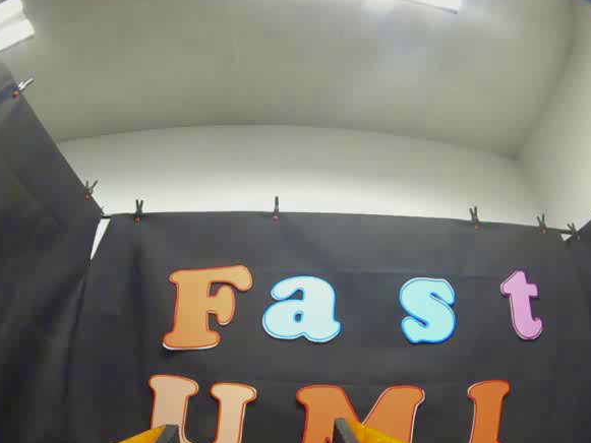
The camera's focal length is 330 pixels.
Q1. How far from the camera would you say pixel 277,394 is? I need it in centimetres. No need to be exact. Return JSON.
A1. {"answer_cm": 70}

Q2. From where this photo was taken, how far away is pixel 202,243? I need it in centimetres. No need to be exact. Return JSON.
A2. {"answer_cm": 101}

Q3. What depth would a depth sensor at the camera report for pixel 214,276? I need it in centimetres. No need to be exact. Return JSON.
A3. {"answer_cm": 93}

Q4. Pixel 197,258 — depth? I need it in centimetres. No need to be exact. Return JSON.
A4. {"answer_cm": 97}

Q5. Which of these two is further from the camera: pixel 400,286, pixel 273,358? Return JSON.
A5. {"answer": "pixel 400,286"}

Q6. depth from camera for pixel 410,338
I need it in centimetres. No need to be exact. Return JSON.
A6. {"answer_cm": 79}

